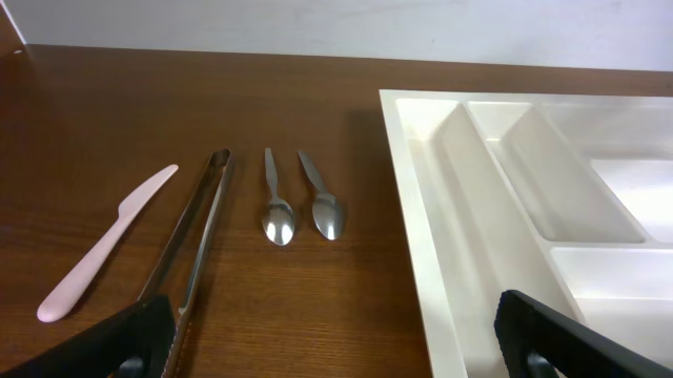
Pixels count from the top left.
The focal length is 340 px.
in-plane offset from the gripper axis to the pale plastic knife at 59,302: 19.5 cm left; 10.4 cm down.
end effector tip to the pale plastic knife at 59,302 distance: 24.5 cm.
